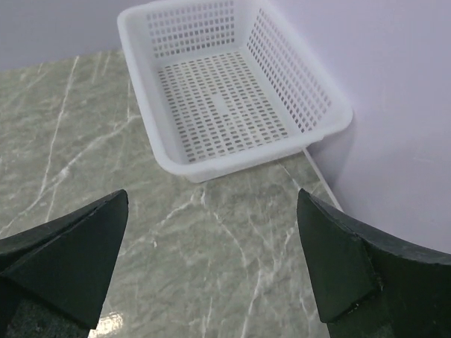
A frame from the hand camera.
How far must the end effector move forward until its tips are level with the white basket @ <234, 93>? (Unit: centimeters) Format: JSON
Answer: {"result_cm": 36.0}
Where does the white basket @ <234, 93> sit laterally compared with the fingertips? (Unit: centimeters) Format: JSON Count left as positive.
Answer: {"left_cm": -2.7}
